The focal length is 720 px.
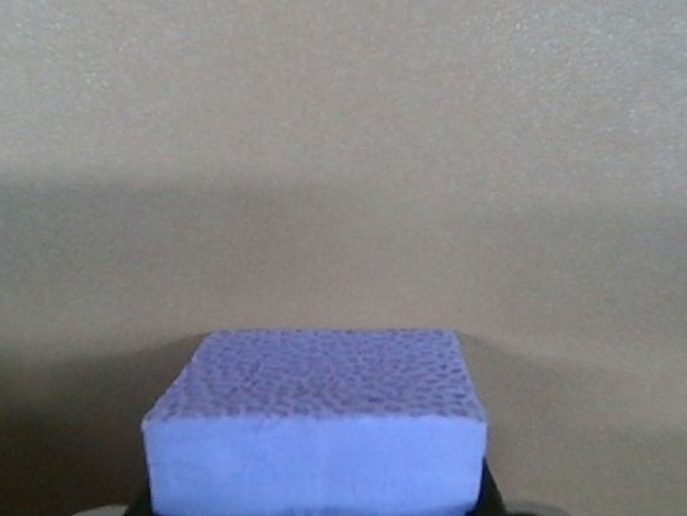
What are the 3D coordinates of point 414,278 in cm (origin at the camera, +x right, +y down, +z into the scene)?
(1.7, 0.5, 17.4)

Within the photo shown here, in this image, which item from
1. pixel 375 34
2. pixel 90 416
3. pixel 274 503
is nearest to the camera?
pixel 274 503

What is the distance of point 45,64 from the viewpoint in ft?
0.55

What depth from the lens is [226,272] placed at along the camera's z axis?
0.575 ft

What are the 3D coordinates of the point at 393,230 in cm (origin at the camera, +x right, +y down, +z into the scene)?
(1.2, -0.7, 17.2)

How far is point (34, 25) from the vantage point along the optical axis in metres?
0.17

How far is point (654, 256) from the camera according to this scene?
0.562 ft

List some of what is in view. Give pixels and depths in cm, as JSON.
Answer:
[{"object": "purple block", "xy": [315, 464], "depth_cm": 12.1}]

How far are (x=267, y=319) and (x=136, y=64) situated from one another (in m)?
0.07

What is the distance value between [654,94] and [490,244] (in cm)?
5.3

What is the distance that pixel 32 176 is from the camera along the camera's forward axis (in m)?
0.17

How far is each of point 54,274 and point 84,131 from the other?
3.6cm

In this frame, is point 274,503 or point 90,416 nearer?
point 274,503

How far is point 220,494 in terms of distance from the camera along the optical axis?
0.404ft

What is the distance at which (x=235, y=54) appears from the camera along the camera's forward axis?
0.544 feet

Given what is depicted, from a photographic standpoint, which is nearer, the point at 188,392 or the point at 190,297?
the point at 188,392

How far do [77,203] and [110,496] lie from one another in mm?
74

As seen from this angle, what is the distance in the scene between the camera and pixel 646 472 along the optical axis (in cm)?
18.1
